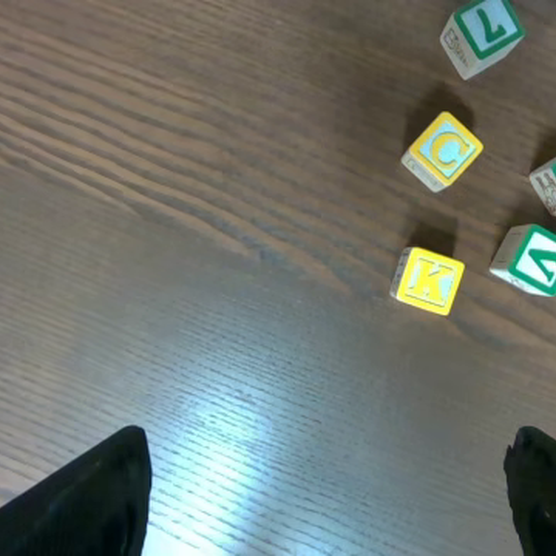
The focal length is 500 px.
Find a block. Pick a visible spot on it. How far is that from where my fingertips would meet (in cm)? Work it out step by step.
Where the fingertips would meet: at (319, 456), depth ≈ 9.5 cm
Block: at (439, 156), depth ≈ 26.7 cm
Forward = object depth - fingertip depth = 26.7 - 9.5 = 17.2 cm
Right of the fingertips ≈ 6.2 cm
Down from the fingertips ≈ -9.9 cm
Total distance = √(forward² + right² + down²) = √(17.2² + 6.2² + (-9.9)²) = 20.8 cm
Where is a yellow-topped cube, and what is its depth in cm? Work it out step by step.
Pixel: (430, 272)
Opposite edges: (398, 270), (456, 290)
Apparent span = √((456 - 398)² + (290 - 270)²) = 61 px
Physical span ≈ 3.3 cm
Depth = focal length × physical span / apparent span = 500 × 3.3 / 61 = 27.0 cm
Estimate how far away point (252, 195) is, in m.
0.30
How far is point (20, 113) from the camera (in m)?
0.29
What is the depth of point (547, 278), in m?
0.27
